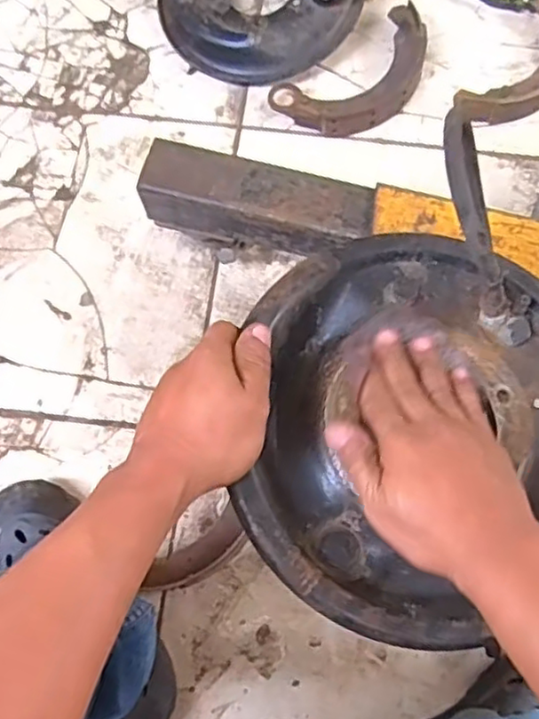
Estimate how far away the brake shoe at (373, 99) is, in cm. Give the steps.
Edge pixels: (275, 111), (420, 15)
Physical size across the view: about 22.5 cm
Size in the image = sqrt((420 - 275)^2 + (111 - 15)^2) = 174 px
Focal length: about 660 px
Distance = focal length * physical size / size in the image = 660 * 22.5 / 174 = 85.3 cm
